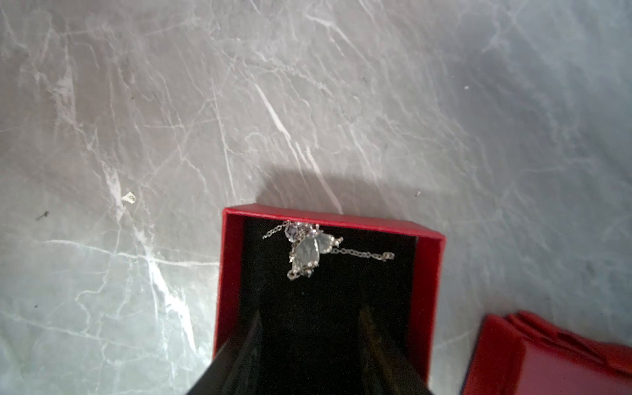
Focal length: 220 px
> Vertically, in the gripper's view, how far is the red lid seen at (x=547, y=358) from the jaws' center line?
8 mm down.
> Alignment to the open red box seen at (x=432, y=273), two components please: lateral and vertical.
48 mm right; 22 mm up.
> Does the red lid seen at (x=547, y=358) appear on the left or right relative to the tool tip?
Right.
